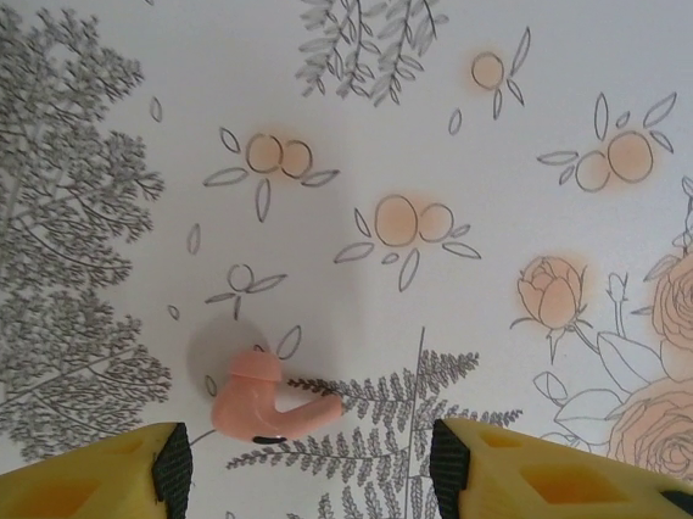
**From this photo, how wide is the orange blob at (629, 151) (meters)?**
approximately 0.011 meters

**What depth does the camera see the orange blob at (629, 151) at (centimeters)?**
approximately 11.8 centimeters

